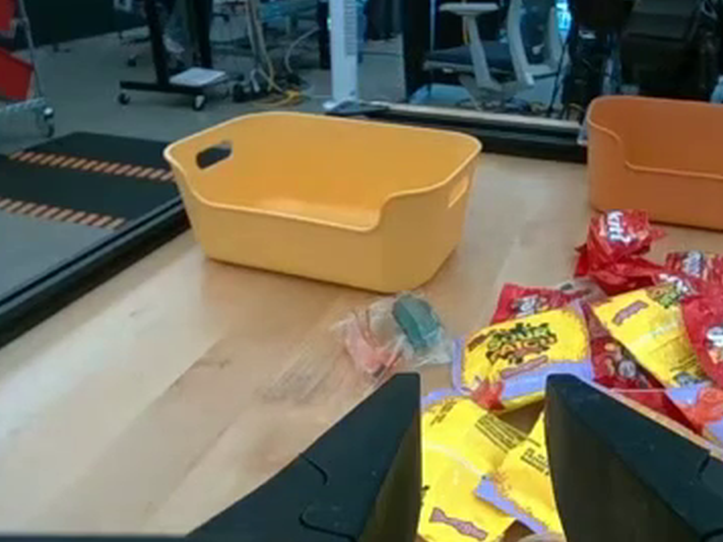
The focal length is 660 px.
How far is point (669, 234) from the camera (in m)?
0.55
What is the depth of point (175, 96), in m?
4.51
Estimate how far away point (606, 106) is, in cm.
61.4
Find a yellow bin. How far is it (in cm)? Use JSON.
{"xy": [327, 197], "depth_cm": 56.2}
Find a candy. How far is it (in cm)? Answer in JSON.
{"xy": [535, 346], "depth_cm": 34.5}
